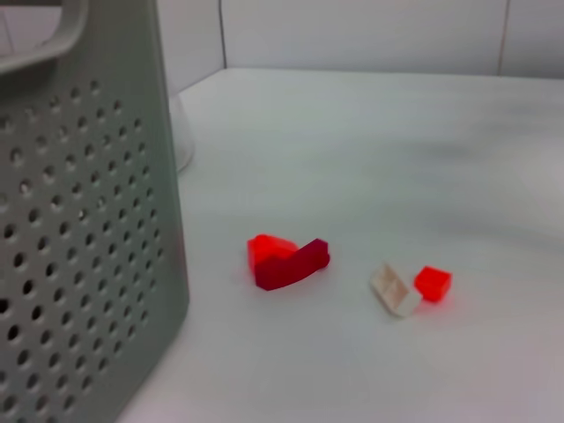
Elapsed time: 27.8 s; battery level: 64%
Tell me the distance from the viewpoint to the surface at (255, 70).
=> It's about 80.5 centimeters away.
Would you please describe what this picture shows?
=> A few small red and off-white pieces lie on a pale surface beside a grey container with holes in its side.
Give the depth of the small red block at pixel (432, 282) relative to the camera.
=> Estimated at 29.4 centimeters.
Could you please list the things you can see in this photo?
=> Perforated container, small blocks, pale surface
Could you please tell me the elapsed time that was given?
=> The elapsed time given is 27.8 s.
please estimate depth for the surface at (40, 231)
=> Its depth is about 17.2 centimeters.
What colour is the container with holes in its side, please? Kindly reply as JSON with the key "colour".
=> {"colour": "grey"}
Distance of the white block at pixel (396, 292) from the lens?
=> 29.1 centimeters.
